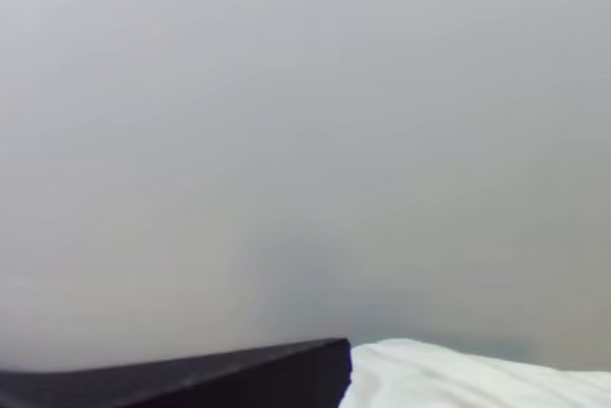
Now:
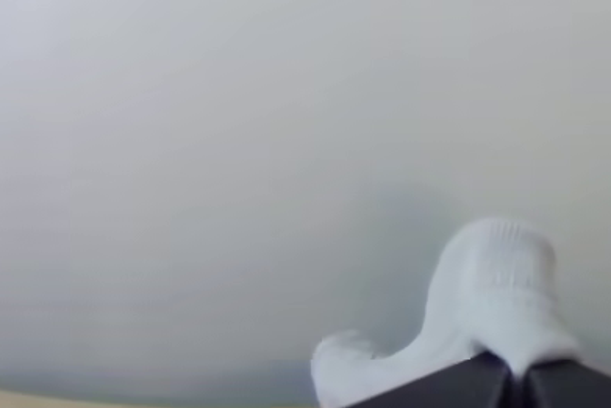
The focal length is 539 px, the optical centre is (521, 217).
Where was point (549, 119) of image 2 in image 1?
[429, 114]
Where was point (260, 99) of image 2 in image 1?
[172, 73]
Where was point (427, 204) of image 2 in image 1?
[312, 185]
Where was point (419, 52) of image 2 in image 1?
[317, 42]
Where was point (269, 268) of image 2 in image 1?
[163, 237]
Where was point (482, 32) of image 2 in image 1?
[375, 28]
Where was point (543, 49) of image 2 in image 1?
[428, 48]
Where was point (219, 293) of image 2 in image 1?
[115, 260]
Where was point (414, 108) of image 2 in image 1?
[308, 94]
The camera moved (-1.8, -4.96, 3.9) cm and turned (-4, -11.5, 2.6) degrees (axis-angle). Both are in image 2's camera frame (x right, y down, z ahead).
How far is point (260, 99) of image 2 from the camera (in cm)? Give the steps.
Same point in image 1: (172, 73)
Lens distortion: too large to triangulate
Depth by eye ≈ 42.5 cm
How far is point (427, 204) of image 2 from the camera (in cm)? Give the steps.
Same point in image 1: (312, 185)
Lens distortion: too large to triangulate
Depth by eye ≈ 51.3 cm
